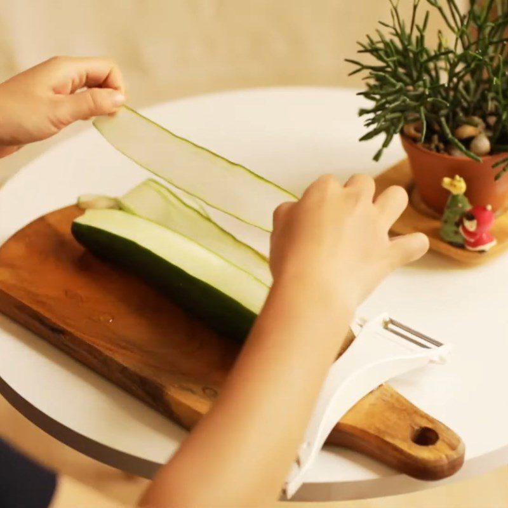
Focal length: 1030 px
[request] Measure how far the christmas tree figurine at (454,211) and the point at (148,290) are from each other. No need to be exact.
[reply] 233 mm
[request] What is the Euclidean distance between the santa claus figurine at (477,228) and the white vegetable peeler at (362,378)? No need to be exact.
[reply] 174 mm
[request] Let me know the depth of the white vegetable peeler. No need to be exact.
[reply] 650 mm
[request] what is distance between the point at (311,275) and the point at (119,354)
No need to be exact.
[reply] 149 mm
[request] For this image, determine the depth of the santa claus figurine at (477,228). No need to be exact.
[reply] 759 mm
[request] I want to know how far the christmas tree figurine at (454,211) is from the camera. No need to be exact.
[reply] 769 mm
